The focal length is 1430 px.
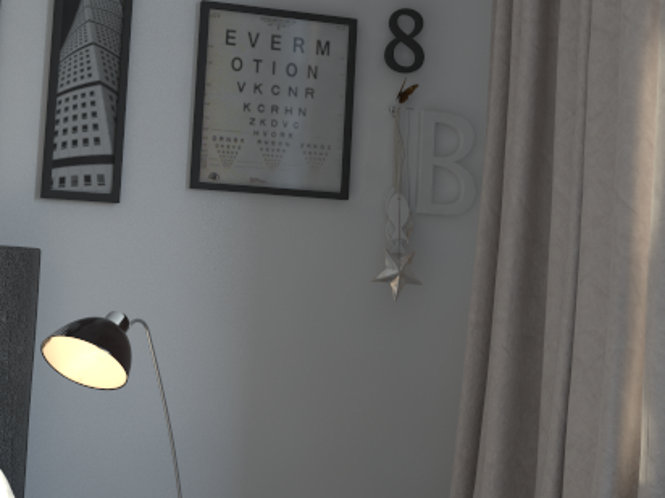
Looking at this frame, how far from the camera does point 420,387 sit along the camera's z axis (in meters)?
3.29

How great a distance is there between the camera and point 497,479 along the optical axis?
2.80 meters

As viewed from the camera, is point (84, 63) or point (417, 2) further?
point (417, 2)

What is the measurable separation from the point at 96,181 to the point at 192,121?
253 mm

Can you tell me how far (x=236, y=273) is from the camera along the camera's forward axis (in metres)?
3.15

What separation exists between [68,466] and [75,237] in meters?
0.48

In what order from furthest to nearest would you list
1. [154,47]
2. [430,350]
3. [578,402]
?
1. [430,350]
2. [154,47]
3. [578,402]

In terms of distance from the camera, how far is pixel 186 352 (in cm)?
311

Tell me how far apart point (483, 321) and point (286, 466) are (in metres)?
0.56

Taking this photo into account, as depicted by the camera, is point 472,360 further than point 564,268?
Yes

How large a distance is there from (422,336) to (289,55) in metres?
0.71

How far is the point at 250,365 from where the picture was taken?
3.15 meters

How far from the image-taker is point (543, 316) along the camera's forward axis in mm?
2862

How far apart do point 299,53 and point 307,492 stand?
0.97 m

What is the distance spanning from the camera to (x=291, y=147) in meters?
3.19

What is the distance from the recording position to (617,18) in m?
2.62

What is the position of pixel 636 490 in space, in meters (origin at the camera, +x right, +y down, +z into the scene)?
(0.53, 0.42, 2.51)

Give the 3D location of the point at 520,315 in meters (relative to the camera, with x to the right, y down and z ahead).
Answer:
(0.37, 0.13, 2.83)

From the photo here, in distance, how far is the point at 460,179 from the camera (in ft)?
10.9

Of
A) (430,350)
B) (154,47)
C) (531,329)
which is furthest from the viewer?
(430,350)

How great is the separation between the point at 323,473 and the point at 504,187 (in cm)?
77

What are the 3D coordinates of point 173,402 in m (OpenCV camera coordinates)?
(-0.34, 0.33, 3.09)
